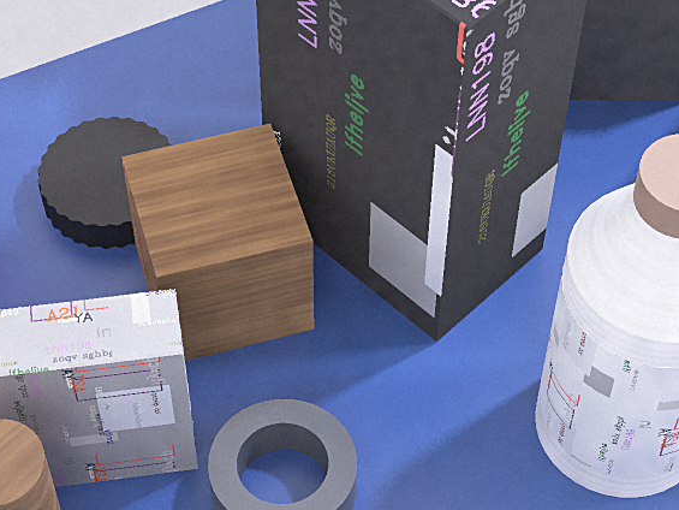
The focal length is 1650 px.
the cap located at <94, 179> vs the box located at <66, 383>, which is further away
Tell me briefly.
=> It would be the cap.
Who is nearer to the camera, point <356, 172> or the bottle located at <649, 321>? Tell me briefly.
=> The bottle located at <649, 321>.
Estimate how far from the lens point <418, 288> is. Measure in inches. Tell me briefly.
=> 23.9 inches or so.
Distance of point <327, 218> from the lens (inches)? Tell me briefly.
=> 24.7 inches, roughly.
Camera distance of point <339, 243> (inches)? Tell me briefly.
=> It's roughly 24.9 inches from the lens.
